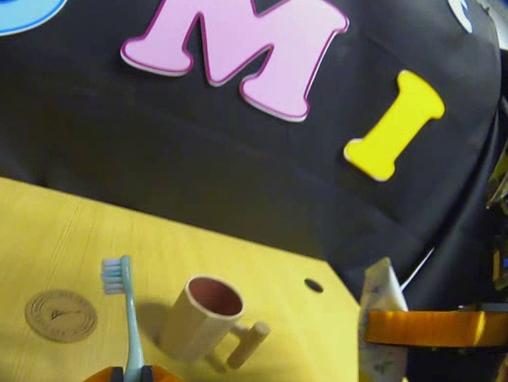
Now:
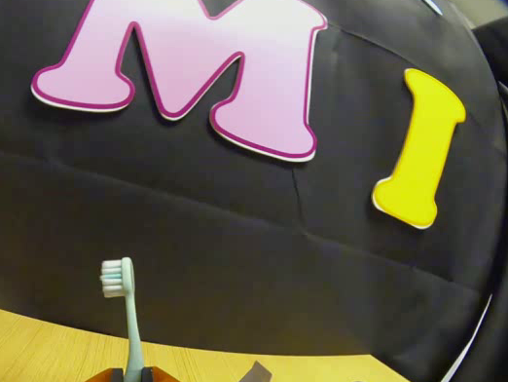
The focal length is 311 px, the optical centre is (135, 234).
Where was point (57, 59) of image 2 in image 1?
[140, 33]
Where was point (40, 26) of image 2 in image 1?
[123, 2]
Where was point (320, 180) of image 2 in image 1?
[305, 132]
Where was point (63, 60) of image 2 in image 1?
[145, 35]
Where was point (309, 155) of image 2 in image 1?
[302, 117]
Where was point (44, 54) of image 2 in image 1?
[127, 24]
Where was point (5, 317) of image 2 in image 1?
[75, 203]
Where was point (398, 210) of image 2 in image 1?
[363, 163]
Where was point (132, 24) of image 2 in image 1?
[198, 13]
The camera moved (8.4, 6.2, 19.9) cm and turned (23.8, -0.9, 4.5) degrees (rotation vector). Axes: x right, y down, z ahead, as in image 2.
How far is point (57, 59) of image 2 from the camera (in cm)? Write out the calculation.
Match in image 1: (140, 33)
Lens distortion: too large to triangulate
Depth by eye: about 31.0 cm
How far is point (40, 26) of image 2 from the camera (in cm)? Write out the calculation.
Match in image 1: (123, 2)
Lens distortion: too large to triangulate
Depth by eye: about 29.4 cm
